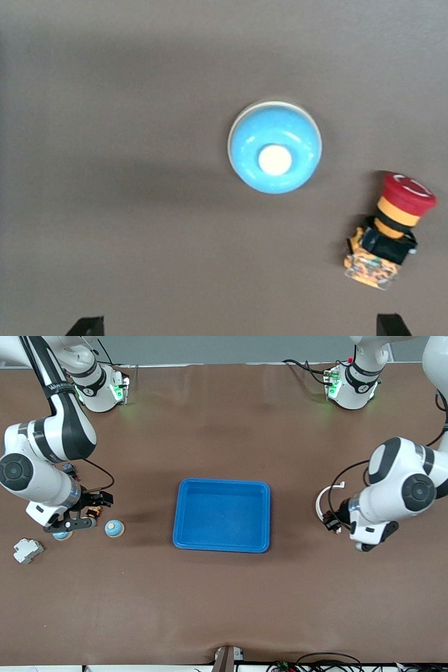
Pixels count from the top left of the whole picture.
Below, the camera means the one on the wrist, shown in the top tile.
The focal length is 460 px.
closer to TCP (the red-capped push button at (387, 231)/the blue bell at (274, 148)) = the blue bell
